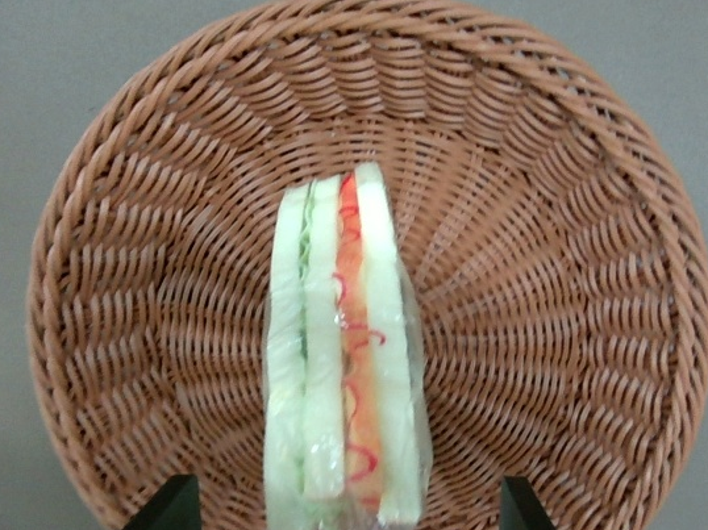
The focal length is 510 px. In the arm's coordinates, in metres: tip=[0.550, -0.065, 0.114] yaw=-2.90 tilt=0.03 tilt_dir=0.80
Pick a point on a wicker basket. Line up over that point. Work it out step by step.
Wicker basket: at (550, 234)
Where the gripper would land: (354, 484)
Offset right in the image ≈ 0.087 m
Offset up in the image ≈ 0.077 m
Image right, in the arm's axes = (cos(yaw), sin(yaw)) = (cos(-2.90), sin(-2.90)) = (-0.971, -0.239)
Image up, in the arm's axes = (-sin(yaw), cos(yaw)) = (0.239, -0.971)
Move = offset right × image right + offset up × image up = 0.087 × (-0.971, -0.239) + 0.077 × (0.239, -0.971) = (-0.066, -0.096) m
Target = tip + move = (0.550, -0.065) + (-0.066, -0.096) = (0.484, -0.161) m
Length of the move = √((-0.066)² + (-0.096)²) = 0.116 m
Already lined up (within 0.02 m)? 0.116 ≥ 0.02, so no
